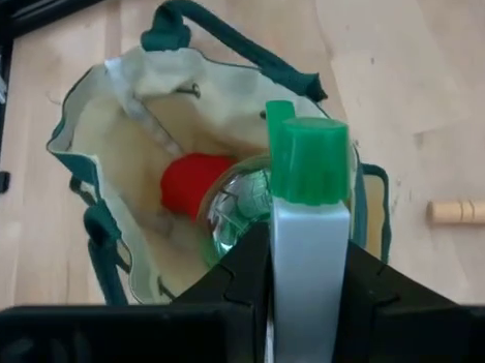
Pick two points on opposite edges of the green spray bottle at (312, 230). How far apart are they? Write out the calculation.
Real size ≈ 1.6 cm
Opposite edges: (271, 232), (349, 230)
Size in the image = √((349 - 271)² + (232 - 230)²) = 78 px
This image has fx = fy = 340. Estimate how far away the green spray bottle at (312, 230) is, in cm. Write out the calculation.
Distance from the camera = focal length × real size / size in the image = 340 × 1.6 / 78 = 7.0 cm
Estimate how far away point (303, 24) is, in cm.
35.0
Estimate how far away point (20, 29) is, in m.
0.481
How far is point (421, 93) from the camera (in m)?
0.290
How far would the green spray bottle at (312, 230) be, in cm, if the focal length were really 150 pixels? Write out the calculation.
Distance from the camera = focal length × real size / size in the image = 150 × 1.6 / 78 = 3.1 cm
